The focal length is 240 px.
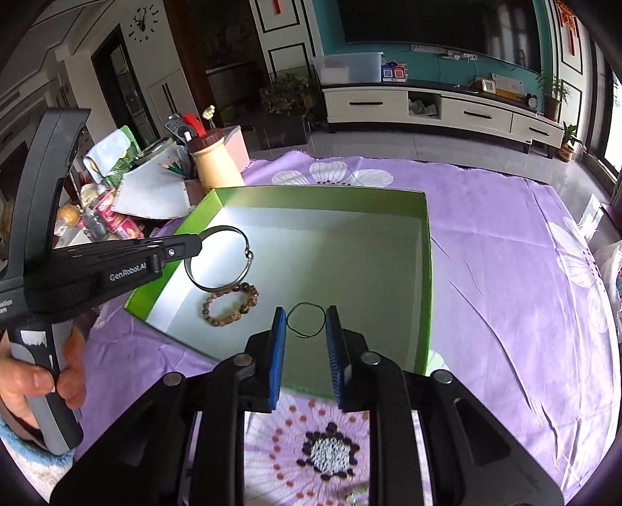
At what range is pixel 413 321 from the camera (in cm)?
20.7

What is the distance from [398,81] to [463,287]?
1.717 metres

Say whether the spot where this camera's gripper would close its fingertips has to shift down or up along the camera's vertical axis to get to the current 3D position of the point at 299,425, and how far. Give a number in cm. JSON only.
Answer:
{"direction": "down", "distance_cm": 11.0}

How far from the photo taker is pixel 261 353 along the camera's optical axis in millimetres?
84

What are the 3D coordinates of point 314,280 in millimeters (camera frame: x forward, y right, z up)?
(265, 7, -31)

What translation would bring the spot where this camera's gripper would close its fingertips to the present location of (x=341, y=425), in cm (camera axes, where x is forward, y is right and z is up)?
(3.0, 2.7, -10.7)

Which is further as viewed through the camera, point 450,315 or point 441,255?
point 441,255

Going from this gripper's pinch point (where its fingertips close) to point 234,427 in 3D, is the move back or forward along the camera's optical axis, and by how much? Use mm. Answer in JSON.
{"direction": "back", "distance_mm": 81}

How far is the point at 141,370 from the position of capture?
8.50 inches

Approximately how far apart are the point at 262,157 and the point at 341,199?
1.555m

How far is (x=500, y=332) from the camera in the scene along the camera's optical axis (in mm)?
174

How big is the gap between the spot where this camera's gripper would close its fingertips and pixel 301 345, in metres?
0.101

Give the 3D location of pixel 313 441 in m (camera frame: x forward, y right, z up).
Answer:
(0.154, 0.005, -0.156)

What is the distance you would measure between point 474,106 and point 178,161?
1.801 meters

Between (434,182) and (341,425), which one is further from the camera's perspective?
(434,182)

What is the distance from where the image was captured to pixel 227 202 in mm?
325

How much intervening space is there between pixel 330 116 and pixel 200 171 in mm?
1542

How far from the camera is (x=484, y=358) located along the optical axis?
164 mm

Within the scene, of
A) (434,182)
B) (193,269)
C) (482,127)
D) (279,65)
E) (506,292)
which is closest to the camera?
(506,292)

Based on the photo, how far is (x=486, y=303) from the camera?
0.200 meters

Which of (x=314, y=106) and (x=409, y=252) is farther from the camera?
(x=314, y=106)

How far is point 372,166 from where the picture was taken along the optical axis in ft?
1.364

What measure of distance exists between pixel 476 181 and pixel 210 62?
12.092ft

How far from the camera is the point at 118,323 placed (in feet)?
0.885

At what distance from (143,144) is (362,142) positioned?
331.6 cm

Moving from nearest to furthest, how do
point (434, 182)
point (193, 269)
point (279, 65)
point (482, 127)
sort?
point (193, 269) < point (434, 182) < point (482, 127) < point (279, 65)

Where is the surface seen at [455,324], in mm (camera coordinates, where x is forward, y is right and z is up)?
(197, 146, -70)
